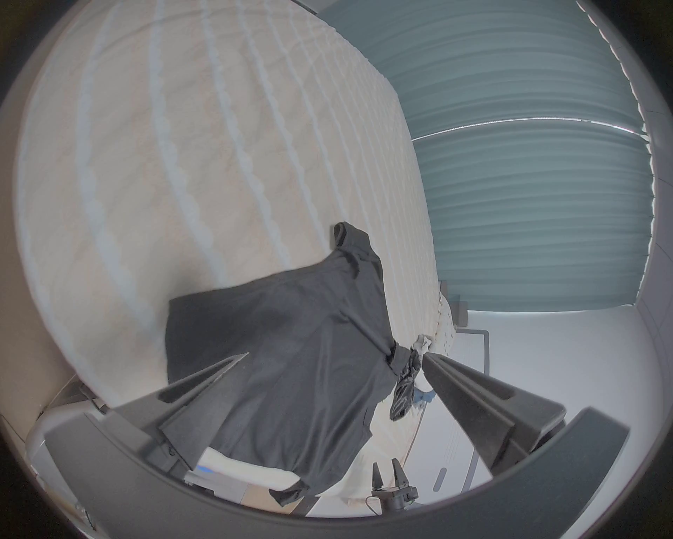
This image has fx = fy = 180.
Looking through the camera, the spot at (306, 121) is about 236 millimeters away.
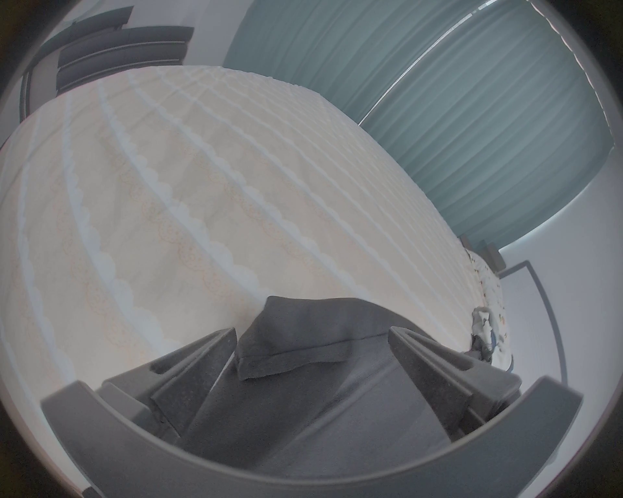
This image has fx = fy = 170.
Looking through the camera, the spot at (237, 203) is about 158 millimeters away.
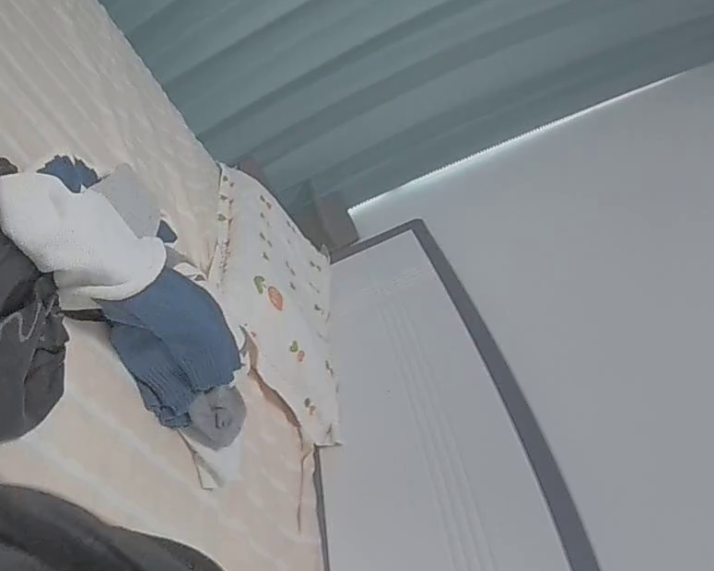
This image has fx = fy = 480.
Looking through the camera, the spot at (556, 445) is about 822 millimeters away.
